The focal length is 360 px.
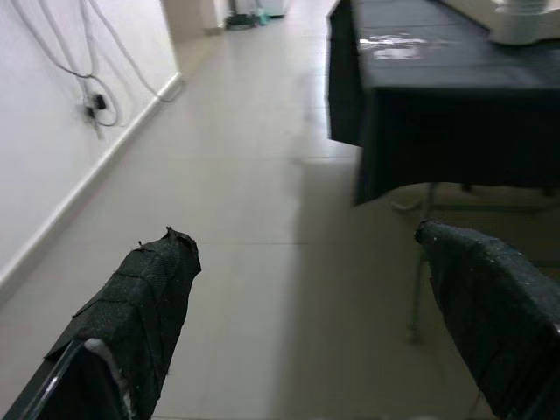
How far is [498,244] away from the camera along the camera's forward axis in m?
0.077

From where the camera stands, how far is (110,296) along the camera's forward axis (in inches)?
2.70

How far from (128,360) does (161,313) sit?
0.014m

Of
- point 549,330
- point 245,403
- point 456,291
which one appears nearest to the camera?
point 549,330

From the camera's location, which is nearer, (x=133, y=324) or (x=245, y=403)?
(x=133, y=324)

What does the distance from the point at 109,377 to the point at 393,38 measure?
0.618 metres

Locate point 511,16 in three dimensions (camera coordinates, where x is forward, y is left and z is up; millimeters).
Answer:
(444, -294, 243)

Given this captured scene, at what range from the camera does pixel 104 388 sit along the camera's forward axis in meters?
0.062

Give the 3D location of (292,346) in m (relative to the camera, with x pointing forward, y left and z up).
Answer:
(0.899, -0.035, -0.349)

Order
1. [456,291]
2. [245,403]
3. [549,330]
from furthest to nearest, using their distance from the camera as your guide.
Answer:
[245,403]
[456,291]
[549,330]

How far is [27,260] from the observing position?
115.1 centimetres

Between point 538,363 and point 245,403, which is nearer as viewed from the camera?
point 538,363

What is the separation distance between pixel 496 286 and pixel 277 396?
85.7cm

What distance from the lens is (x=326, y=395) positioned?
81.3 cm

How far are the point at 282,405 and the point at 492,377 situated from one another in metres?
0.840

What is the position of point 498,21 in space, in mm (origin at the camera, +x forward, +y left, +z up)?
(474, -296, 253)

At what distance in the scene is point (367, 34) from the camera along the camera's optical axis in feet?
1.910

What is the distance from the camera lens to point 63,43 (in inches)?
50.89

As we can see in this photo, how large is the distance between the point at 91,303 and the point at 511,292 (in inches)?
3.17

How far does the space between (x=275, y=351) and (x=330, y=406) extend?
7.12 inches

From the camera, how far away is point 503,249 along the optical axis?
76mm

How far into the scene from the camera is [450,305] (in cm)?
8.7
